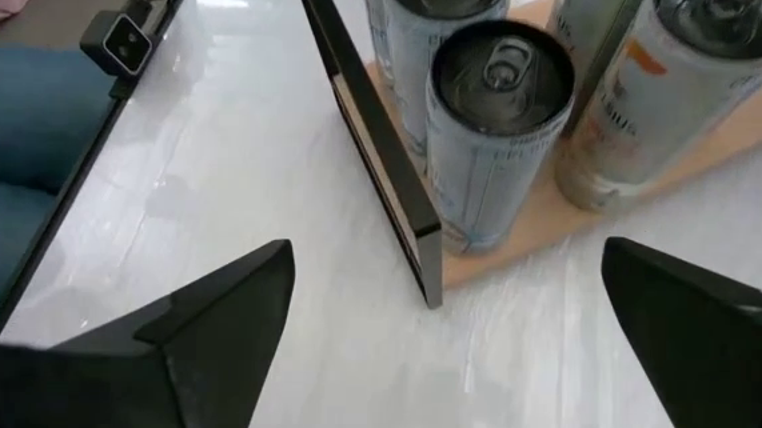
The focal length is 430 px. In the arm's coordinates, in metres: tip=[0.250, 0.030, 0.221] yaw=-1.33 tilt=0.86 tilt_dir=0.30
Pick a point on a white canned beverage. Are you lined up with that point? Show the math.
White canned beverage: at (719, 20)
Going straight down, the gripper lands at: (447, 372)
Error right in the image ≈ 0.111 m
Error up in the image ≈ 0.107 m
Image right, in the arm's axes = (cos(yaw), sin(yaw)) = (cos(-1.33), sin(-1.33)) = (0.238, -0.971)
Image up, in the arm's axes = (-sin(yaw), cos(yaw)) = (0.971, 0.238)
Move = error right × image right + error up × image up = 0.111 × (0.238, -0.971) + 0.107 × (0.971, 0.238) = (0.130, -0.082) m
Target = tip + move = (0.250, 0.030) + (0.130, -0.082) = (0.380, -0.052) m
Length of the move = √(0.130² + (-0.082)²) = 0.154 m
Lined up (within 0.02 m)? 0.154 ≥ 0.02, so no
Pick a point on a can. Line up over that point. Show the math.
Can: at (503, 74)
Going straight down, the gripper lands at: (447, 372)
Error right in the image ≈ 0.024 m
Error up in the image ≈ 0.084 m
Image right, in the arm's axes = (cos(yaw), sin(yaw)) = (cos(-1.33), sin(-1.33)) = (0.238, -0.971)
Image up, in the arm's axes = (-sin(yaw), cos(yaw)) = (0.971, 0.238)
Move = error right × image right + error up × image up = 0.024 × (0.238, -0.971) + 0.084 × (0.971, 0.238) = (0.087, -0.003) m
Target = tip + move = (0.250, 0.030) + (0.087, -0.003) = (0.337, 0.027) m
Length of the move = √(0.087² + (-0.003)²) = 0.087 m
Lined up before moving (within 0.02 m)? 0.087 ≥ 0.02, so no
